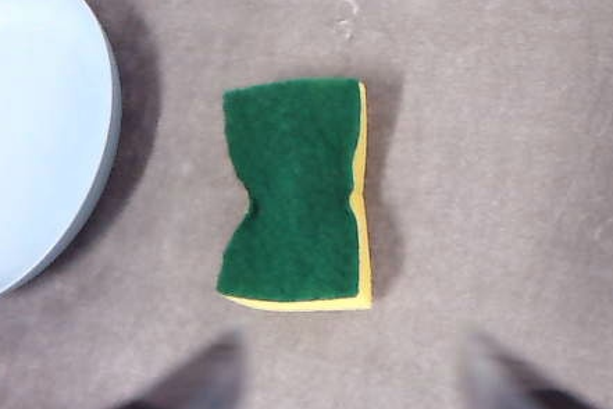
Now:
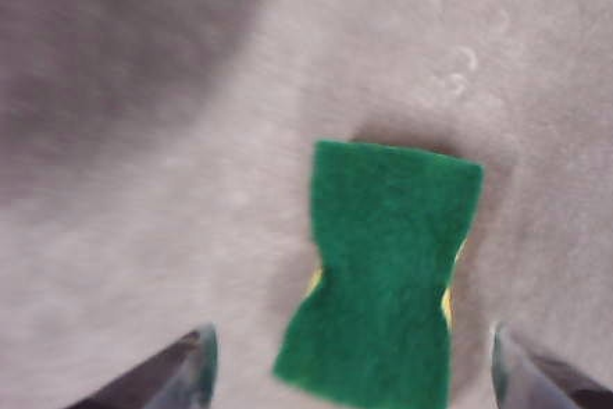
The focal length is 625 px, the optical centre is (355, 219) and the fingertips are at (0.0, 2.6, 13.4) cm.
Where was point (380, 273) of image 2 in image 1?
[287, 184]
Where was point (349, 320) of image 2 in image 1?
[271, 229]
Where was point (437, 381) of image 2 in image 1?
[347, 261]
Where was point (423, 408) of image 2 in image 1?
[339, 285]
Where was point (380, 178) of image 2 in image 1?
[274, 109]
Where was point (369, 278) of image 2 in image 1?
[279, 191]
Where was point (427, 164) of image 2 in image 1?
[311, 89]
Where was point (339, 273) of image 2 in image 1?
[260, 196]
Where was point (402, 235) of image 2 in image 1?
[300, 150]
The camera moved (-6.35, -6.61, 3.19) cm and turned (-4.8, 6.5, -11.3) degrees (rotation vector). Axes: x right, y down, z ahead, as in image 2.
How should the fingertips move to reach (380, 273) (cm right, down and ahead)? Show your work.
In image 1: (287, 184)
Lens distortion: small
Without the rotation = (287, 184) rotated by (4.8, -6.5, 11.3) degrees = (227, 110)
Disparity in y = 110 - 273 = -163 px
Pixels from centre = 110 - 219 = -109 px
Depth = (focal length * move down - pixels from centre * move ahead) / disparity = (625 * (-6.61) - (-109) * 3.19) / (-163) = (-4131.25 - (-347.71)) / (-163) = -3783.54 / (-163) = 23.2 cm
Right of the camera = (x - centre x) * depth / focal length = (380 - 355) * 23.2 / 625 = 0.9 cm
Down from the camera = (y - centre y) * depth / focal length = (273 - 219) * 23.2 / 625 = 2.0 cm
From the fingertips = (right, down, depth) - fingertips = (0.9, 2.0, 23.2) - (0.0, 2.6, 13.4) = (0.9, -0.6, 9.8) cm
Between the fingers? no
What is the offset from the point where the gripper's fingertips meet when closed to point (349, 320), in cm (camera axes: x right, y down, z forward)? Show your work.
In image 1: (271, 229)
Lens distortion: small
Without the rotation = (271, 229) rotated by (4.8, -6.5, 11.3) degrees = (202, 152)
Disparity in y = 152 - 320 = -168 px
Pixels from centre = 152 - 219 = -67 px
Depth = (focal length * move down - pixels from centre * move ahead) / disparity = (625 * (-6.61) - (-67) * 3.19) / (-168) = (-4131.25 - (-213.73)) / (-168) = -3917.52 / (-168) = 23.3 cm
Right of the camera = (x - centre x) * depth / focal length = (349 - 355) * 23.3 / 625 = -0.2 cm
Down from the camera = (y - centre y) * depth / focal length = (320 - 219) * 23.3 / 625 = 3.8 cm
From the fingertips = (right, down, depth) - fingertips = (-0.2, 3.8, 23.3) - (0.0, 2.6, 13.4) = (-0.2, 1.2, 9.9) cm
Between the fingers? no
